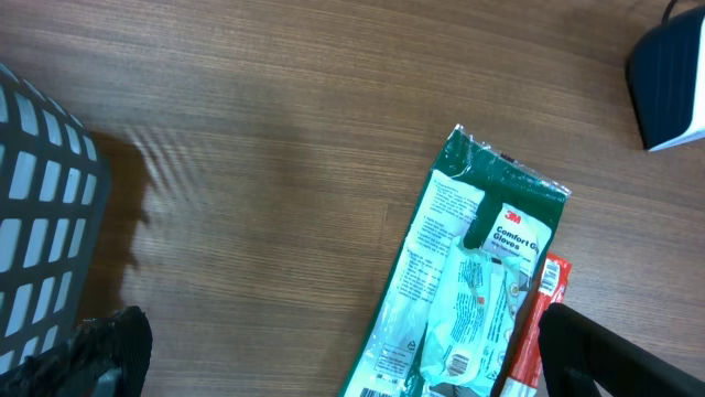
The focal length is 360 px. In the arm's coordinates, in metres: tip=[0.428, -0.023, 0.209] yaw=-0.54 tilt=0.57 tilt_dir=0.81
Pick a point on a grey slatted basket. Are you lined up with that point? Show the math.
Grey slatted basket: at (55, 170)
Spot straight below the gripper: (315, 263)
Gap right in the image ≈ -0.154 m
Gap up in the image ≈ 0.059 m
Image right, in the arm's axes = (cos(yaw), sin(yaw)) = (cos(-0.54), sin(-0.54)) = (0.858, -0.514)
Image up, in the arm's axes = (-sin(yaw), cos(yaw)) = (0.514, 0.858)
Move = gap right * image right + gap up * image up = -0.154 * (0.858, -0.514) + 0.059 * (0.514, 0.858) = (-0.102, 0.130) m
Goal = tip + move = (0.428, -0.023) + (-0.102, 0.130) = (0.326, 0.107) m
Distance to move = sqrt((-0.102)^2 + 0.130^2) = 0.165 m
Lined up (within 0.02 m)? 0.165 >= 0.02, so no
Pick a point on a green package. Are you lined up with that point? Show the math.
Green package: at (483, 192)
Spot straight below the gripper: (315, 263)
Gap right in the image ≈ 0.150 m
Gap up in the image ≈ 0.064 m
Image right, in the arm's axes = (cos(yaw), sin(yaw)) = (cos(-0.54), sin(-0.54)) = (0.858, -0.514)
Image up, in the arm's axes = (-sin(yaw), cos(yaw)) = (0.514, 0.858)
Move = gap right * image right + gap up * image up = 0.150 * (0.858, -0.514) + 0.064 * (0.514, 0.858) = (0.162, -0.022) m
Goal = tip + move = (0.428, -0.023) + (0.162, -0.022) = (0.590, -0.045) m
Distance to move = sqrt(0.162^2 + (-0.022)^2) = 0.163 m
Lined up (within 0.02 m)? 0.163 >= 0.02, so no
